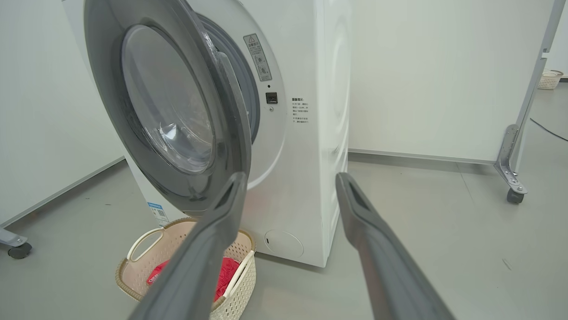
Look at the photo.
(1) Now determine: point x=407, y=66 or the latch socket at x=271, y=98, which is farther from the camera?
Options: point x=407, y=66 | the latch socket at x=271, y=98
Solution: point x=407, y=66
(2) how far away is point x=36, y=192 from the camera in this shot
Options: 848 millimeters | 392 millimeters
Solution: 848 millimeters
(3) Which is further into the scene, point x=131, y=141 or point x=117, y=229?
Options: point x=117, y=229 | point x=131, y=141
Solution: point x=117, y=229
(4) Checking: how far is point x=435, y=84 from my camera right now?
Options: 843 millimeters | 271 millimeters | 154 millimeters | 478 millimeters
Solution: 843 millimeters
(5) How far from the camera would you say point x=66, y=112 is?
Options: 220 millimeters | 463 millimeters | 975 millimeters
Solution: 975 millimeters
